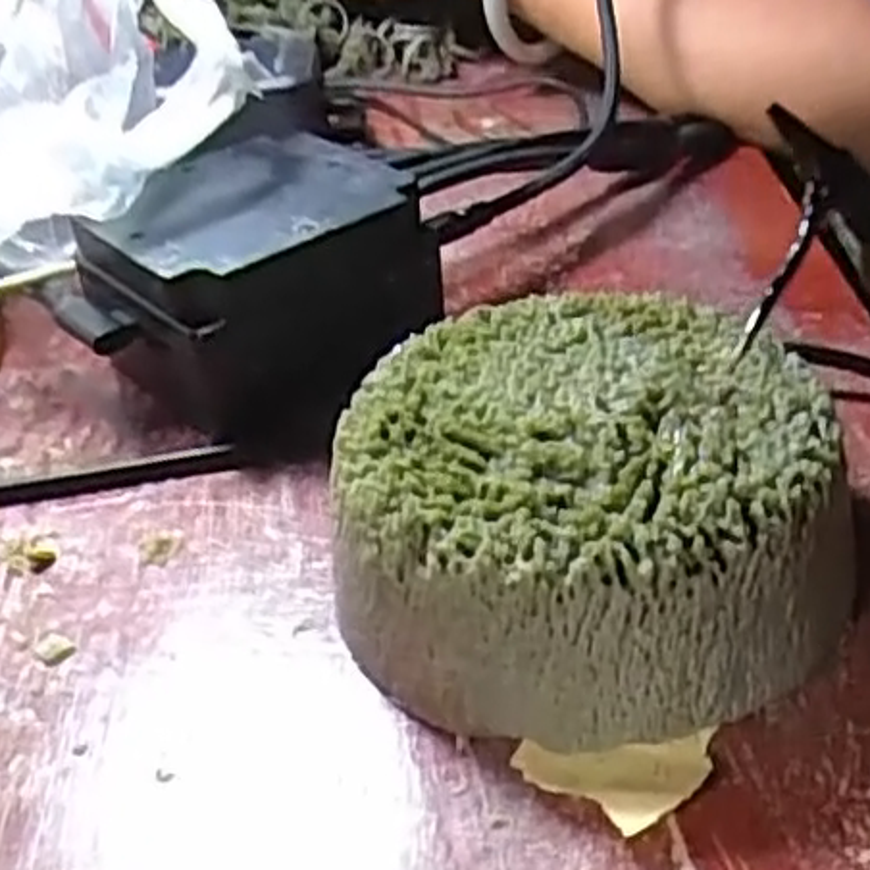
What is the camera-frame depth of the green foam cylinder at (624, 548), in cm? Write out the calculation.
Edges: (333, 518), (852, 518)
True span parallel to the image plane ≈ 10.9 cm
Span in pixels = 852 - 333 = 519 px
Focal length ≈ 1200 px
Depth = focal length · true span / span in pixels = 1200 · 10.9 / 519 = 25.2 cm
